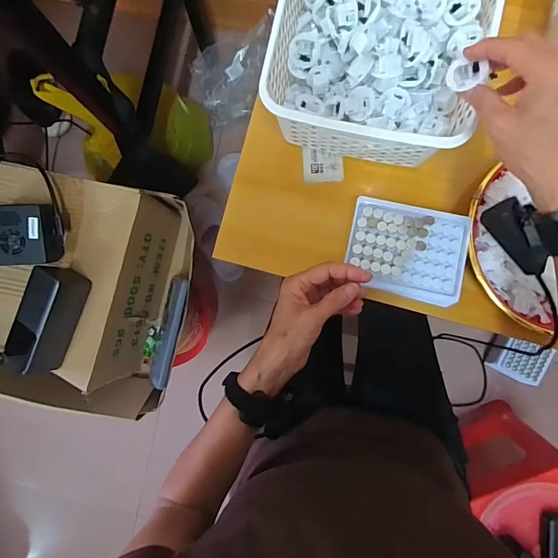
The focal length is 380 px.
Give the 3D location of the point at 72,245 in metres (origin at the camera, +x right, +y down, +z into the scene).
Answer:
(-0.276, -0.044, 0.512)

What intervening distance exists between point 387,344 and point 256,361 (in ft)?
1.015

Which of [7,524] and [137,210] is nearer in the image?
[137,210]

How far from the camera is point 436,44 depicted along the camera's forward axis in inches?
14.93

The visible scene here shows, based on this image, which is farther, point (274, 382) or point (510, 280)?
point (510, 280)

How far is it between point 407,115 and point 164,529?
0.456m

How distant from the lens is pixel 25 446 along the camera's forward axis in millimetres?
988

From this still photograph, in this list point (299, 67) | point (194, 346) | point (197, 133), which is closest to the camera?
point (299, 67)

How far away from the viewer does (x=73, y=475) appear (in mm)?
1034

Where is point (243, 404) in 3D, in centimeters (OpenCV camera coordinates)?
(-3.4, 12.1, 36.9)

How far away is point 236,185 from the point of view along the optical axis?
48.1cm

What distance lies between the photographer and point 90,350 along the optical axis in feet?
1.591

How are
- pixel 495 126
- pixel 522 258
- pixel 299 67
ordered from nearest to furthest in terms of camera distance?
1. pixel 495 126
2. pixel 522 258
3. pixel 299 67

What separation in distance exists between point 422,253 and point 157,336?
16.56 inches

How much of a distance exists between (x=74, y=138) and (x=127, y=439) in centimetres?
85.2

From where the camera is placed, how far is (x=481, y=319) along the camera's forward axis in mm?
445

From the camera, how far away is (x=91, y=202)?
492 mm

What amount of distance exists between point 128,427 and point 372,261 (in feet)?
3.231

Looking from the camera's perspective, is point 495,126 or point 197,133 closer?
point 495,126

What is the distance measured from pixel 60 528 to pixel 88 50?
1.124 meters

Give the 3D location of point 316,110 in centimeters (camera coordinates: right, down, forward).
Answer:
(4.0, -18.0, 41.0)

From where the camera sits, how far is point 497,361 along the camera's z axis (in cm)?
85.3

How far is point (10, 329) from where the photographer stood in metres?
0.489
